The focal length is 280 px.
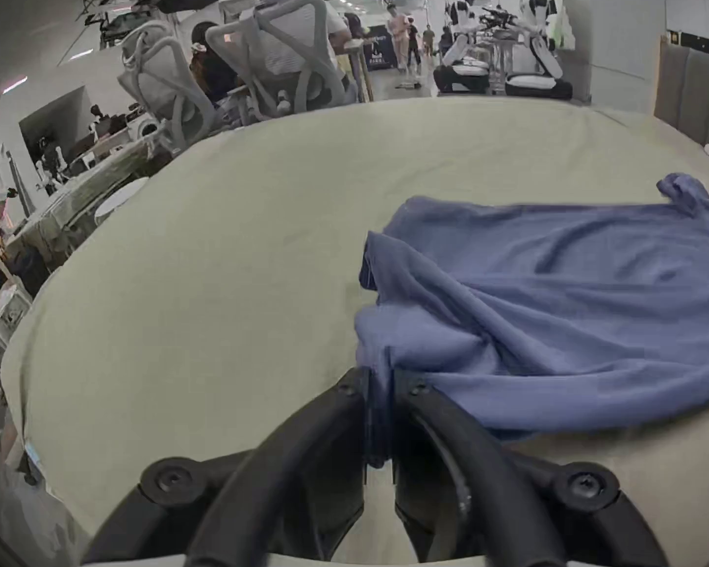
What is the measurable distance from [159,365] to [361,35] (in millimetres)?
2197

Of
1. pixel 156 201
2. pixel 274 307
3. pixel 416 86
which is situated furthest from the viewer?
pixel 416 86

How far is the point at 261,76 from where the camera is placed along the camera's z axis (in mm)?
931

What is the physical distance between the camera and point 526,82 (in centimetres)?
184.7

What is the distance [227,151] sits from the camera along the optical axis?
0.725m

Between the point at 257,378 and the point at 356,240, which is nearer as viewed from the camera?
the point at 257,378

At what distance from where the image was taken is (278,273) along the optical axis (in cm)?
28.8

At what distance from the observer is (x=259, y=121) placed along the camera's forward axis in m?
1.216

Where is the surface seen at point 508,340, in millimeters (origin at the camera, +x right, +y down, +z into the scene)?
(91, 36, 149)

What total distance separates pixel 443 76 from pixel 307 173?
3.425 meters

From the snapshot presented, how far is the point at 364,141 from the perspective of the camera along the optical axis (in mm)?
526

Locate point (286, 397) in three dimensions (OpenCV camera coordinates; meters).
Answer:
(-0.051, 0.085, 0.194)

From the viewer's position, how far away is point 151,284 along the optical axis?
329 mm

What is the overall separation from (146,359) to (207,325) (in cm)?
8.6

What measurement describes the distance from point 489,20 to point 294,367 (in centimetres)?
350.5

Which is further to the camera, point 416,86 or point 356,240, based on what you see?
point 416,86

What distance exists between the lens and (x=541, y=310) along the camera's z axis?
16.7 centimetres

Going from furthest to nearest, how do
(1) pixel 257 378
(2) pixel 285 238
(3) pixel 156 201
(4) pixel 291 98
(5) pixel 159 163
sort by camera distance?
1. (5) pixel 159 163
2. (4) pixel 291 98
3. (3) pixel 156 201
4. (2) pixel 285 238
5. (1) pixel 257 378

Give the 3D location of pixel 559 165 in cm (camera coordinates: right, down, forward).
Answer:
(33.3, -18.6, 34.3)

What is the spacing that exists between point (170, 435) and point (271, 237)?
9.79 inches

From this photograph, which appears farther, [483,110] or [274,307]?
[483,110]

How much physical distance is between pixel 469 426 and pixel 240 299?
25.2cm

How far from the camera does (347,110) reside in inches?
30.91
